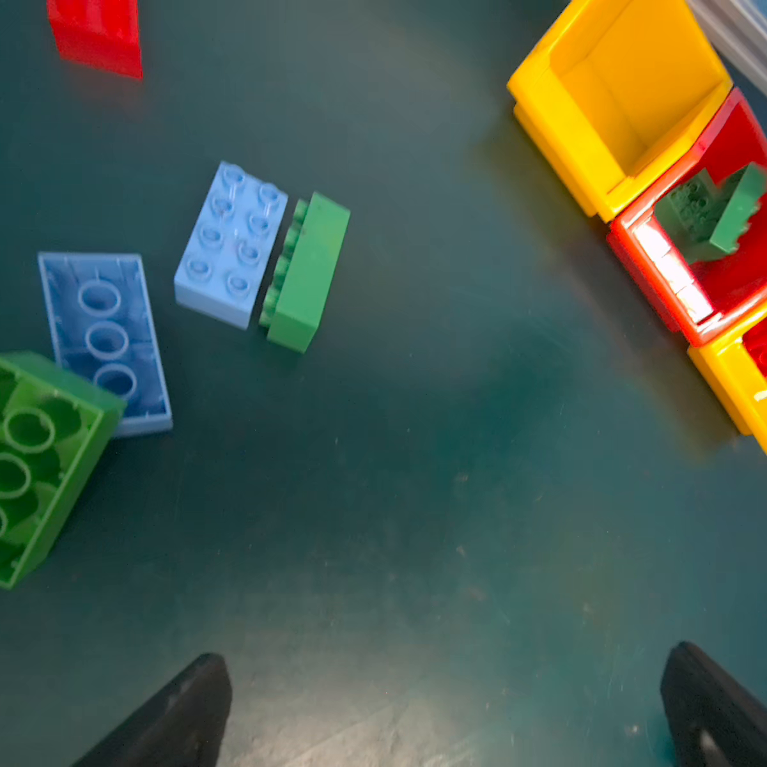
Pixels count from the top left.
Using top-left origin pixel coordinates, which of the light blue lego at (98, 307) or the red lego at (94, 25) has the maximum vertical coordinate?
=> the light blue lego
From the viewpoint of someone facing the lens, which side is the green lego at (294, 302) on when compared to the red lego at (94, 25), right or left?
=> left
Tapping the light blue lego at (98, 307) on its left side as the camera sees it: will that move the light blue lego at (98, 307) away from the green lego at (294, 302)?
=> no
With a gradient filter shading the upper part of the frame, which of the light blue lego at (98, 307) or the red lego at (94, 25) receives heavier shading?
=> the red lego
